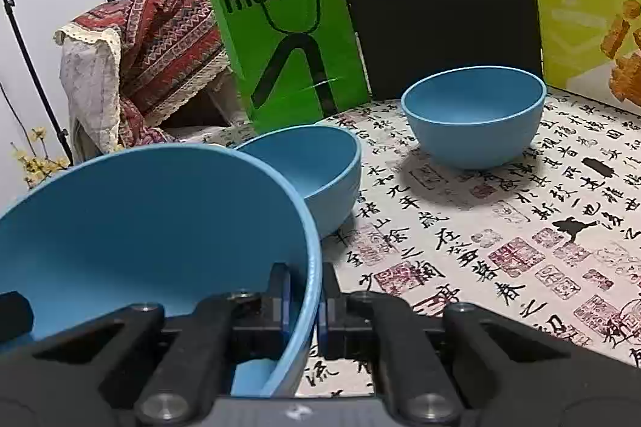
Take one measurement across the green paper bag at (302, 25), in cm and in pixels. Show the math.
Real size: about 17.8 cm
Opposite edges: (225, 48), (348, 12)
Size in pixels = sqrt((348 - 225)^2 + (48 - 12)^2) = 128 px
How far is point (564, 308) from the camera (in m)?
0.260
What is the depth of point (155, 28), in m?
1.075
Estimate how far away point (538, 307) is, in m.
0.270
